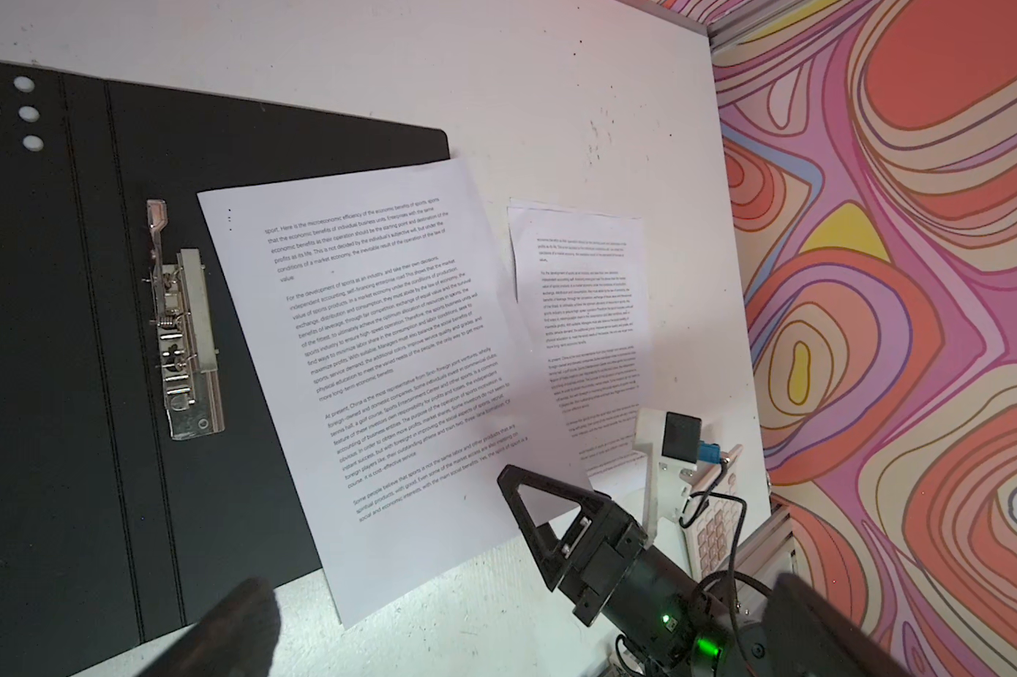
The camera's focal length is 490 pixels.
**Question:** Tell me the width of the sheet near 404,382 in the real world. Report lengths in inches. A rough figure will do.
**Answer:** 9 inches.

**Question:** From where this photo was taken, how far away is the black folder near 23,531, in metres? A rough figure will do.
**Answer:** 0.25 metres.

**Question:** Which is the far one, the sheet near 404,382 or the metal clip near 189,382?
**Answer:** The sheet.

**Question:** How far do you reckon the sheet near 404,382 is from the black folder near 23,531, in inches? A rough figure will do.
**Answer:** 9 inches.

